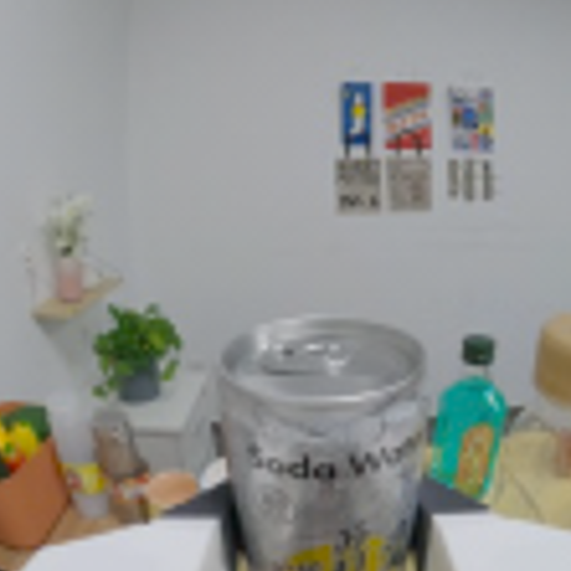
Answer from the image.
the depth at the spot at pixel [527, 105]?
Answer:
1.709 meters.
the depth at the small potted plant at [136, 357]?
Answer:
1.277 meters.
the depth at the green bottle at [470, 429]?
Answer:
0.217 meters.
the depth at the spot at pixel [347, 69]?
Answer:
1.729 meters.
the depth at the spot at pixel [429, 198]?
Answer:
1.841 meters.
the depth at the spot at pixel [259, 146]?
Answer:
1.830 meters.
